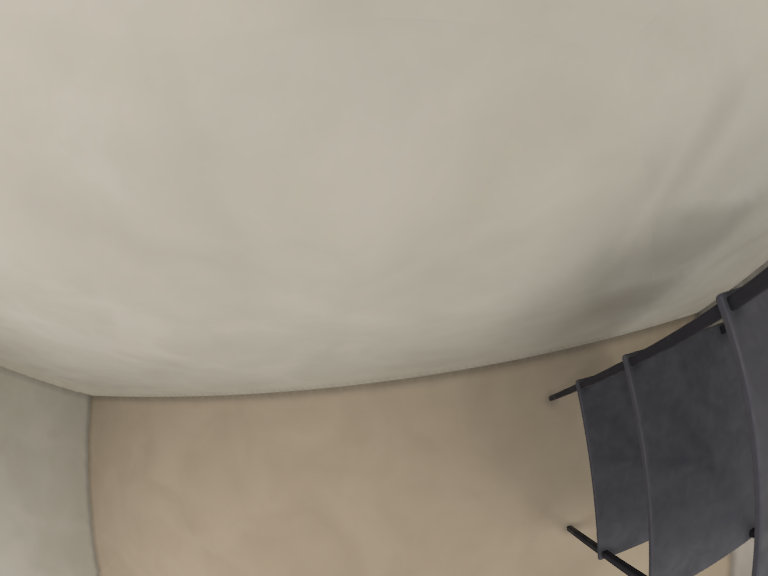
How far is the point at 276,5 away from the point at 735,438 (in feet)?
3.627

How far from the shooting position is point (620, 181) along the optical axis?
14.35 inches

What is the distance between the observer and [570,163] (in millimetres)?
337

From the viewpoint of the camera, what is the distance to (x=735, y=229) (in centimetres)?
49.0

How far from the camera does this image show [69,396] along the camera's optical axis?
146.7 centimetres

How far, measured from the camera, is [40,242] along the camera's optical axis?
12.87 inches

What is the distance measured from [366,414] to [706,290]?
145.3cm

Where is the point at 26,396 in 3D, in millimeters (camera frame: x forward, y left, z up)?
(1135, 2076, -630)

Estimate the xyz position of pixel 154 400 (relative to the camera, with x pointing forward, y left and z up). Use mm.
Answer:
(1549, 1282, -629)

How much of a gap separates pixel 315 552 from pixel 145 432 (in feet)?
3.760

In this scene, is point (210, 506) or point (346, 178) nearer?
point (346, 178)

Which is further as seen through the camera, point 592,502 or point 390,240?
point 592,502

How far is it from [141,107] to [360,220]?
276 millimetres

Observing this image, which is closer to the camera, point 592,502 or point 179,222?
point 179,222

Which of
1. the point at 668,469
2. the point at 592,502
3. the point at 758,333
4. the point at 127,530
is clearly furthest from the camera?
the point at 127,530

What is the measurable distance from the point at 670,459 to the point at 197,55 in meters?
0.983

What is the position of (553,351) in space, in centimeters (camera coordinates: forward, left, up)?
(129.8, -70.8, -26.5)

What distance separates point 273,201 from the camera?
0.359 m

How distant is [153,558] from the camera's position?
3.785 feet

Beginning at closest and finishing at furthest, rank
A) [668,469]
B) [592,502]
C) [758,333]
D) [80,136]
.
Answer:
[80,136] → [758,333] → [668,469] → [592,502]

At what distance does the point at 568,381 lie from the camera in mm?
1237

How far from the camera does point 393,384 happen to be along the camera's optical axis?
1.381 m

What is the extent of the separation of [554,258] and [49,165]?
29.05 inches
